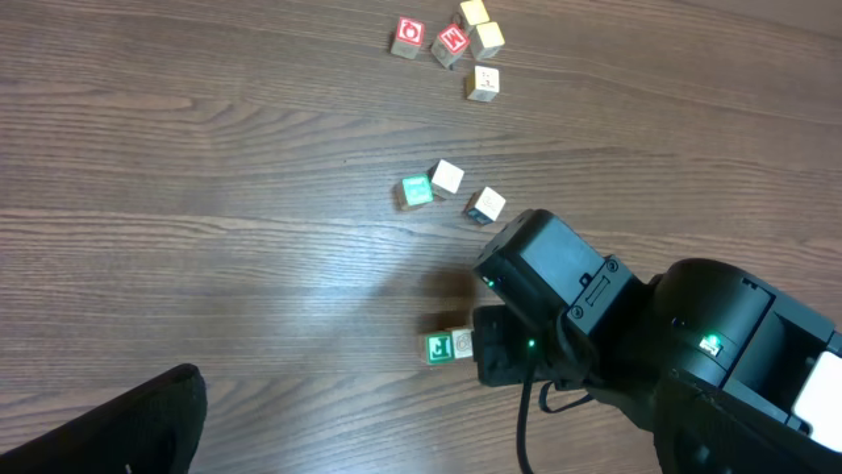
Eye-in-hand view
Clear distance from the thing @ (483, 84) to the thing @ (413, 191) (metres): 0.129
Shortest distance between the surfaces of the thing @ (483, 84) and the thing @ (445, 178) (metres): 0.101
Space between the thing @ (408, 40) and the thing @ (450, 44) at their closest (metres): 0.016
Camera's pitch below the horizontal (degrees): 71
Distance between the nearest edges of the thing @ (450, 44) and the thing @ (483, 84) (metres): 0.022
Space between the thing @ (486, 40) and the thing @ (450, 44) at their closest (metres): 0.016
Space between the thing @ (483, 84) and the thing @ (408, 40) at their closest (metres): 0.067
